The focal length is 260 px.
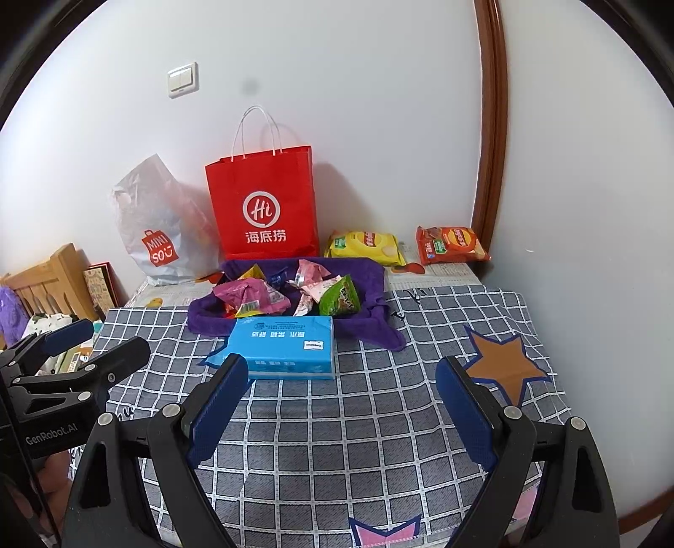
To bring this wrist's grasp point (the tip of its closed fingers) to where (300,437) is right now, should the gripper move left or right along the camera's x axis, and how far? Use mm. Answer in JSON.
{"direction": "left", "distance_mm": 53}

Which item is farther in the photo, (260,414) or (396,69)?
(396,69)

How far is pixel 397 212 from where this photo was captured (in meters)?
0.68

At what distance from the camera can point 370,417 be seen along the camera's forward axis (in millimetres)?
311

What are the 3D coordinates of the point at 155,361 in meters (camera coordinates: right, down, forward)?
(-0.339, 0.135, 0.368)

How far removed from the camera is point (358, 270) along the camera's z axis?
0.57 m

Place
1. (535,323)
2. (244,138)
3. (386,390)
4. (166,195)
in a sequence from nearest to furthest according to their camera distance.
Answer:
(386,390)
(166,195)
(535,323)
(244,138)

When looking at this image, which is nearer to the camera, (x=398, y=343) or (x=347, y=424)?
(x=347, y=424)

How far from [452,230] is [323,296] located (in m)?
0.42

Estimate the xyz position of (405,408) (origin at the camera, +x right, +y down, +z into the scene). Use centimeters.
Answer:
(8.6, 16.6, 32.0)

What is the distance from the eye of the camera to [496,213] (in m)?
0.62

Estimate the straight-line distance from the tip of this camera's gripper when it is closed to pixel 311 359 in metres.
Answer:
0.21

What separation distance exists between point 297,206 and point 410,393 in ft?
1.36

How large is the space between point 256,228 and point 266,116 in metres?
0.28

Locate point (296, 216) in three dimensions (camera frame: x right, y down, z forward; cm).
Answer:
(-9.8, -15.0, 53.8)

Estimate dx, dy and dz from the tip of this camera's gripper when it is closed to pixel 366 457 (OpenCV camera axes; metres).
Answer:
(0.028, 0.168, 0.134)

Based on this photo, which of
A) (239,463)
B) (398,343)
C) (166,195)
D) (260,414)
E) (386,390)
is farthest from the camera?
(166,195)

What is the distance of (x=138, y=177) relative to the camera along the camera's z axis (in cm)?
37.6

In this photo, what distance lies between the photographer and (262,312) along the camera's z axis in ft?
1.38

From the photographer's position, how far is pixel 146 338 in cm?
41.5

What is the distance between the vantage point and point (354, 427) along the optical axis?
0.30 metres

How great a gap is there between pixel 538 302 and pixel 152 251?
3.064ft

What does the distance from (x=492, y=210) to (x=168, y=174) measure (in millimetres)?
842

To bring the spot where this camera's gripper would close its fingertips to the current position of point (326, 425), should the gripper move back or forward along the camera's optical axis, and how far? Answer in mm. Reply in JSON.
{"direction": "forward", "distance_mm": 173}

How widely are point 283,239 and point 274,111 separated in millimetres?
321

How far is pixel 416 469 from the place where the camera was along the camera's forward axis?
245 mm

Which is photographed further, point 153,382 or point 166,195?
point 166,195
